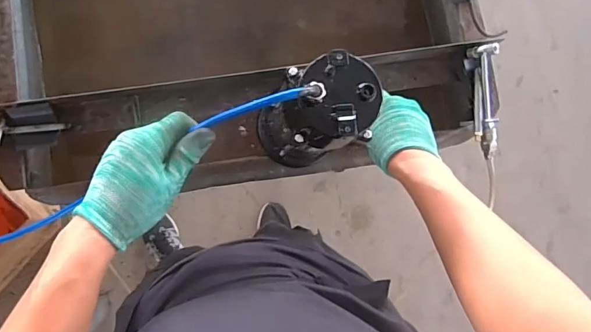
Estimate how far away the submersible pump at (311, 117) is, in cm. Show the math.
Edge pixels: (258, 138), (379, 80)
Actual span: about 16.0 cm
Span in the image = sqrt((379 - 258)^2 + (138 - 80)^2) = 134 px
Focal length: about 420 px
Depth = focal length * actual span / span in the image = 420 * 16.0 / 134 = 50.1 cm
